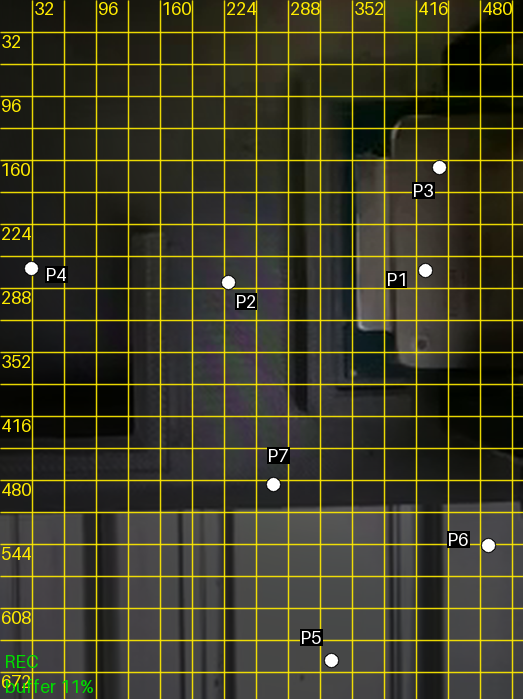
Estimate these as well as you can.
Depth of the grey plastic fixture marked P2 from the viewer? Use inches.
6 inches.
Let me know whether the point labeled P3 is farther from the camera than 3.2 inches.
Yes.
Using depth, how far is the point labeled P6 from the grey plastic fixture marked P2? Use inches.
3 inches.
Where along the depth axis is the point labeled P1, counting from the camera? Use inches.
6 inches.
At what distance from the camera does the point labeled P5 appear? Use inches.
7 inches.
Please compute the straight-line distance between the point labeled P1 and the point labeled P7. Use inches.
2 inches.
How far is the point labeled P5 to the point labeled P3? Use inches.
4 inches.
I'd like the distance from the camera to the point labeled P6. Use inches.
7 inches.
